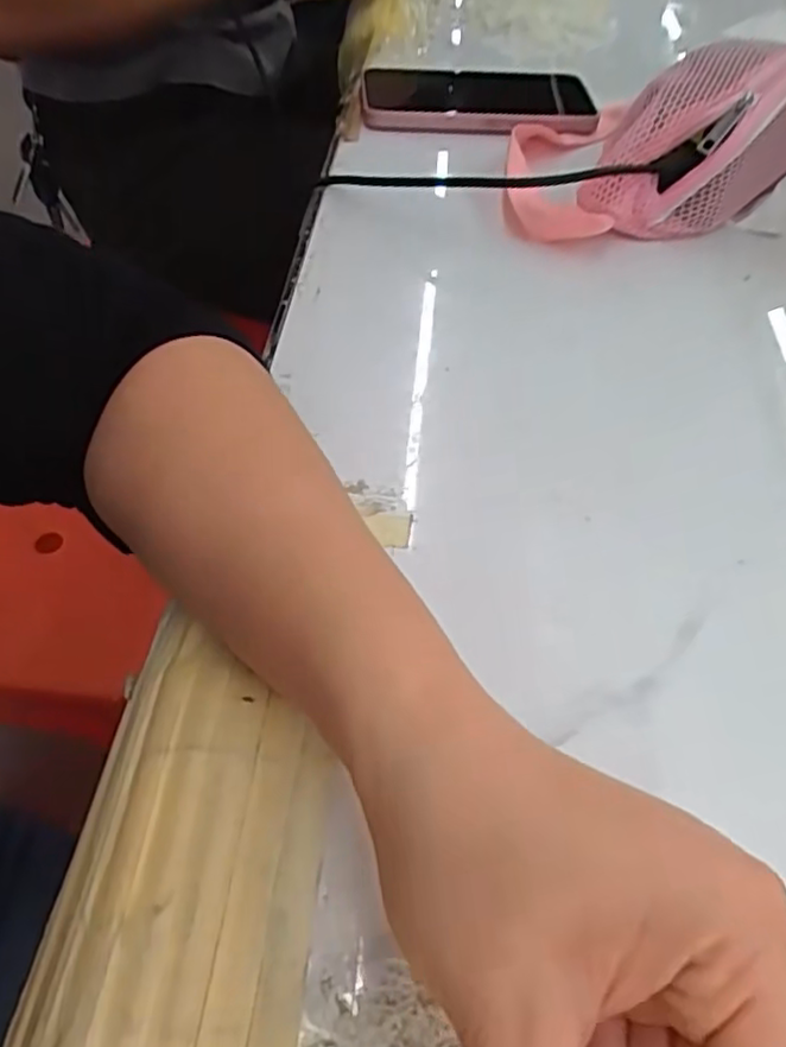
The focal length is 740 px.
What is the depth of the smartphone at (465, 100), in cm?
52.1
